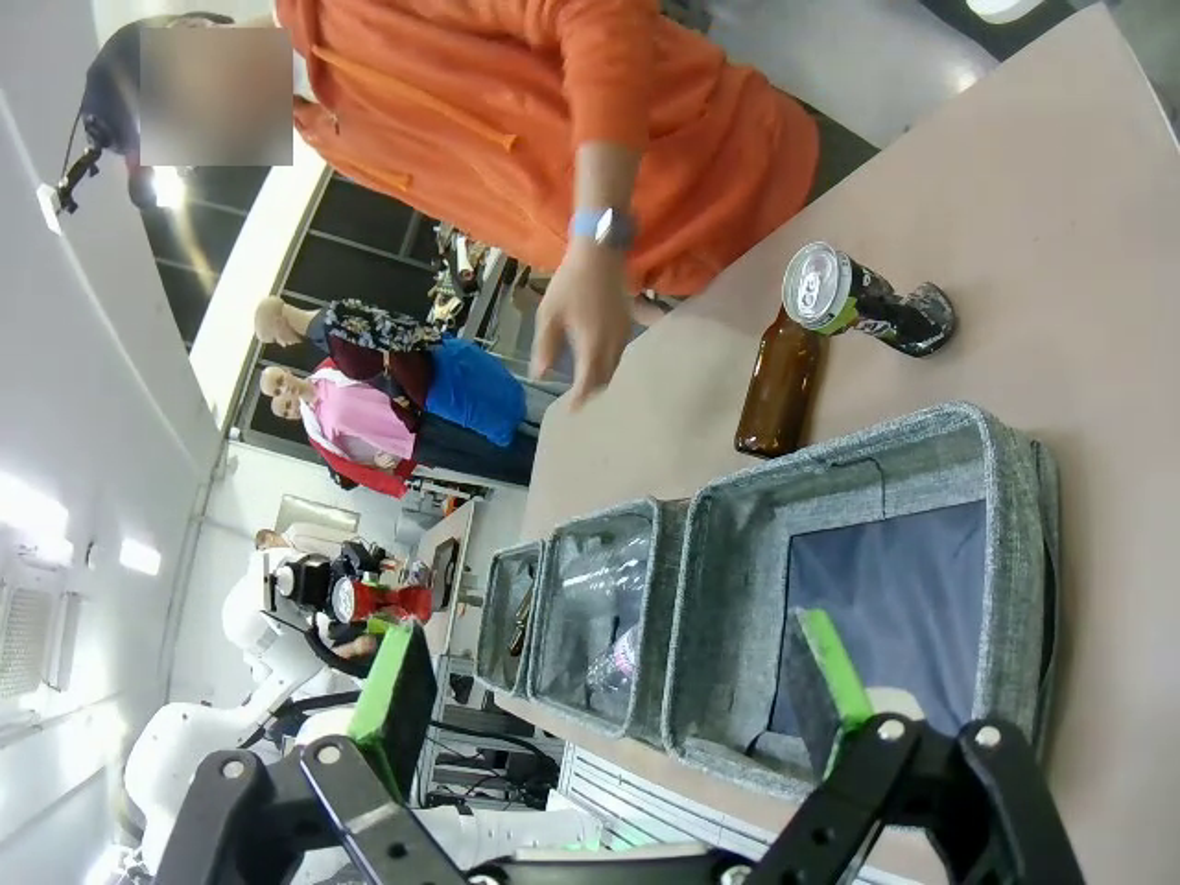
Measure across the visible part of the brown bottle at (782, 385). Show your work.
Physical span ≈ 5.6 cm
Edge pixels: (750, 377), (811, 393)
Apparent span = √((811 - 750)² + (393 - 377)²) = 63 px
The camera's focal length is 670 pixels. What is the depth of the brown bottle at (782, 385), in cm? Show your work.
Distance = focal length × physical span / apparent span = 670 × 5.6 / 63 = 59.6 cm
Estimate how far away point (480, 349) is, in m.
2.473
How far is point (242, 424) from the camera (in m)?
5.538
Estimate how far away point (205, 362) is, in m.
5.003
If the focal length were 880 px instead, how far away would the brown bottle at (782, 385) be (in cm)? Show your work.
Distance = focal length × physical span / apparent span = 880 × 5.6 / 63 = 78.2 cm
